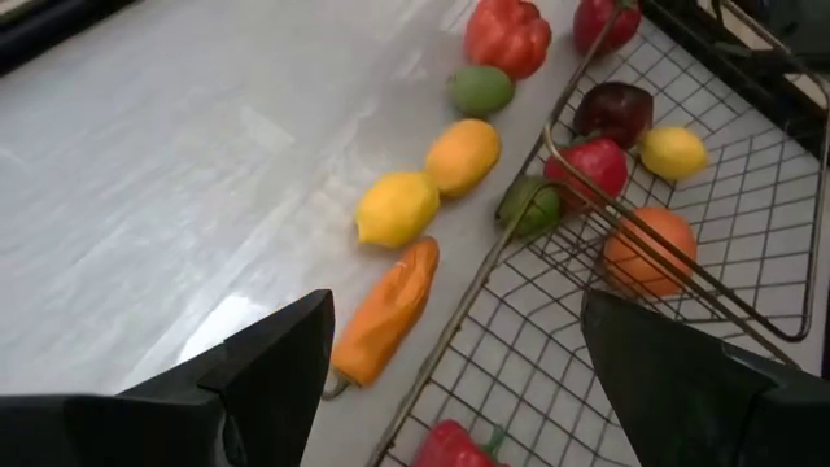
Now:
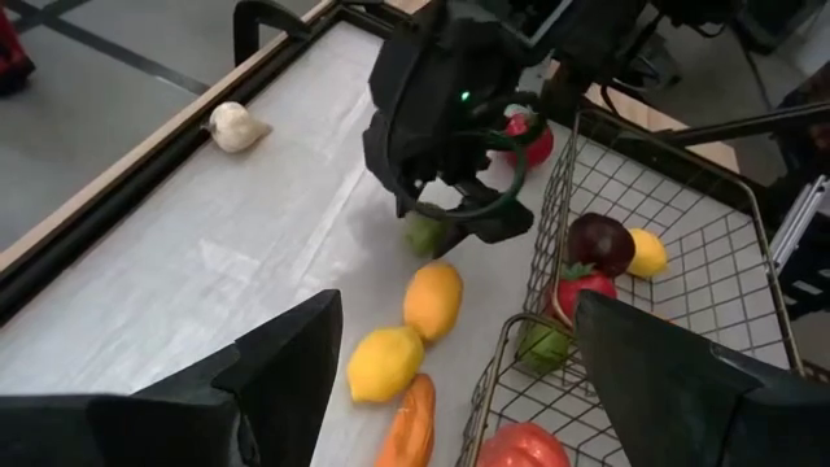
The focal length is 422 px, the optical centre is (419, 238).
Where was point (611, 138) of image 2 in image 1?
[705, 42]
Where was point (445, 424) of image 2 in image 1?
[441, 293]
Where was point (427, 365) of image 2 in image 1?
[438, 226]
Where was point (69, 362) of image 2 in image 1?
[62, 135]
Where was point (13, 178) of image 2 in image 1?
out of view
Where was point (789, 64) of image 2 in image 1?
out of view
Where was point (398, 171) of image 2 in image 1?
out of view
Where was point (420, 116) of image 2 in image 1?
out of view
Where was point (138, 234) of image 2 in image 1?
[150, 21]
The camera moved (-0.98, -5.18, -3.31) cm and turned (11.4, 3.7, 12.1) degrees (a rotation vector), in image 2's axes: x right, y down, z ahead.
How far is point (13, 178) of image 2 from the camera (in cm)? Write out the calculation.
In image 1: out of view, so can't triangulate
Depth ≈ 128.2 cm
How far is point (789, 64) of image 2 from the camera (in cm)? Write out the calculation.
In image 1: out of view, so can't triangulate
Depth ≈ 371.9 cm
